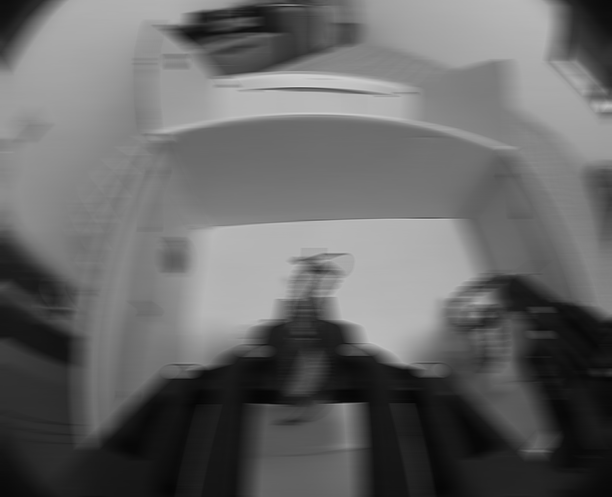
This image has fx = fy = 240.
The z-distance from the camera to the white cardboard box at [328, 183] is 20.0 centimeters.
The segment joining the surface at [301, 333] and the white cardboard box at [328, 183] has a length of 13.7 centimeters.
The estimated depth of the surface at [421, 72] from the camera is 63.5 centimeters.
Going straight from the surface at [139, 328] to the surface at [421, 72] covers 106.5 centimeters.
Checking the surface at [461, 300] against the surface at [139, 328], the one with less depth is the surface at [139, 328].
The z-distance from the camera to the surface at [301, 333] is 10.7 centimeters.
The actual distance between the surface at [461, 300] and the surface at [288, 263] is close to 16.7 centimeters.
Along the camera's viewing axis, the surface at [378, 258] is 22.4 centimeters out.
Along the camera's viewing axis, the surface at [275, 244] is 22.8 centimeters out.
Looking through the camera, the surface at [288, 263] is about 21.8 centimeters away.
